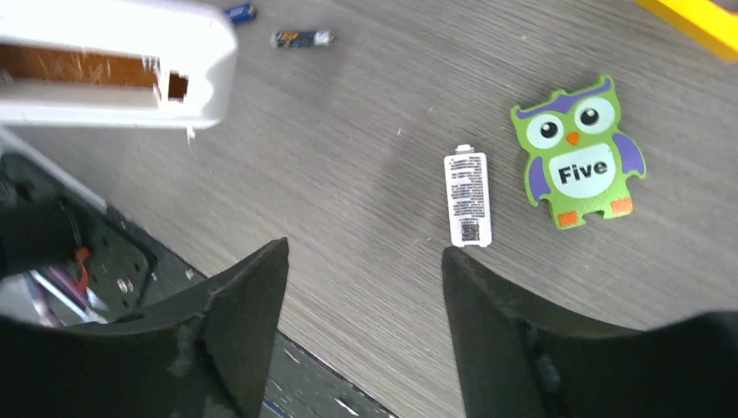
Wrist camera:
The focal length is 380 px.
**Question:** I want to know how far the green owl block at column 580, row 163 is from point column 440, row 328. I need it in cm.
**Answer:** Around 13.1 centimeters.

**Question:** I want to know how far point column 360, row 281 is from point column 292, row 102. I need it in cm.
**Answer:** Around 13.1 centimeters.

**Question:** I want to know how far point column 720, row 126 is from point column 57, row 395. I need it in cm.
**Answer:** Around 25.8 centimeters.

